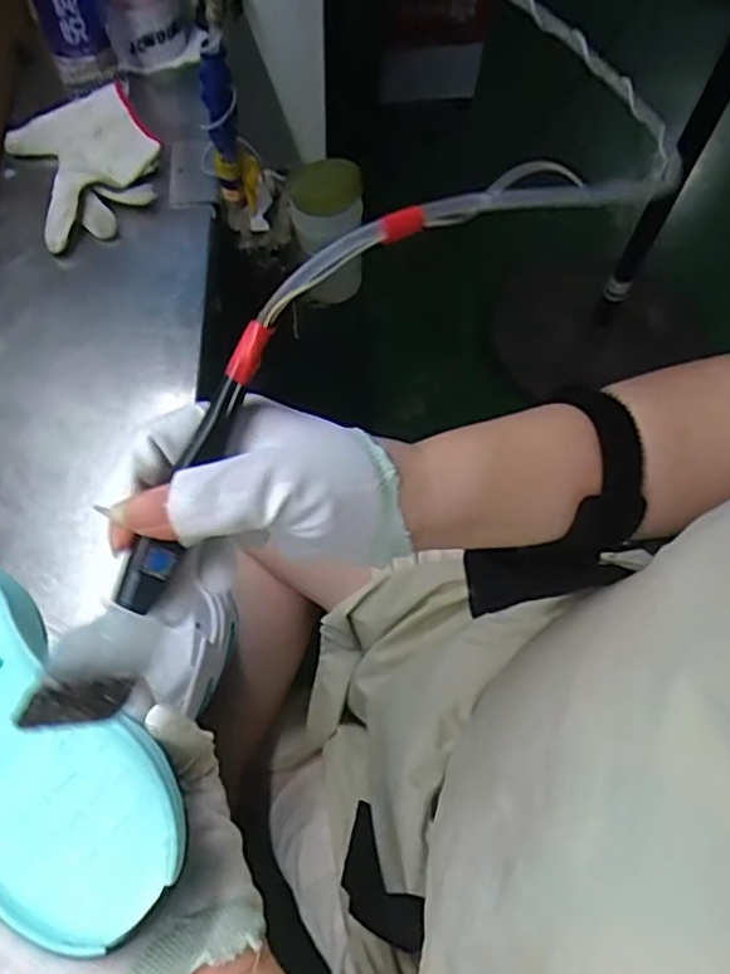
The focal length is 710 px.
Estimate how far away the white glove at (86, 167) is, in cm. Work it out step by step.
Edges: (5, 152), (128, 96)
Physical size across the line of sight ≈ 12.7 cm
Apparent size = √((128 - 5)² + (152 - 96)²) = 135 px
Depth = focal length × physical size / apparent size = 710 × 12.7 / 135 = 66.8 cm
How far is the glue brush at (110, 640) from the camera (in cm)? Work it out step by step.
Edges: (266, 316), (33, 728)
Physical size across the line of sight ≈ 17.3 cm
Apparent size = √((266 - 33)² + (728 - 316)²) = 473 px
Depth = focal length × physical size / apparent size = 710 × 17.3 / 473 = 26.0 cm
